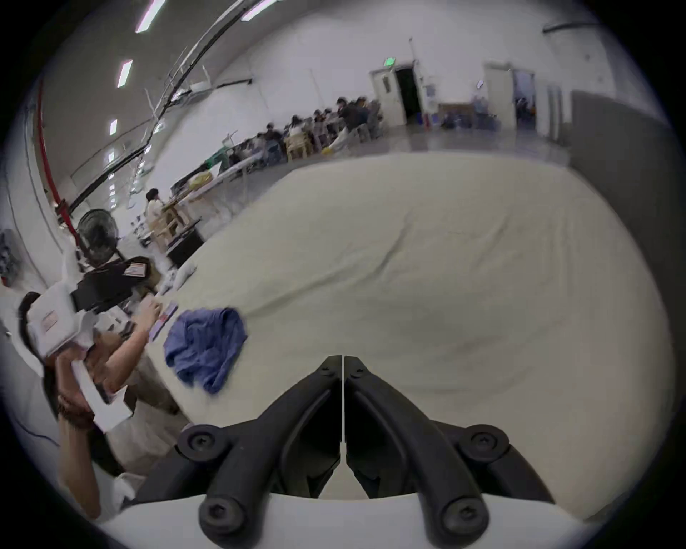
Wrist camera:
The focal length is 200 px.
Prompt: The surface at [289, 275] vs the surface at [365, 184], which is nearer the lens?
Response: the surface at [289, 275]

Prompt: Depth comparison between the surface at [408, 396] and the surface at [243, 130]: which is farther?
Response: the surface at [243, 130]

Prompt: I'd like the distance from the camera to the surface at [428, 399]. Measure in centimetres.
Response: about 22.9 cm

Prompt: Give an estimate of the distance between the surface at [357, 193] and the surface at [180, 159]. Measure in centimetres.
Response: about 1062.0 cm

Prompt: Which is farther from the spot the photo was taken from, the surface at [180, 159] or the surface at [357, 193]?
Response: the surface at [180, 159]

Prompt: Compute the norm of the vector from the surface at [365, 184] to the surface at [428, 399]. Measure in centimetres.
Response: about 78.6 cm

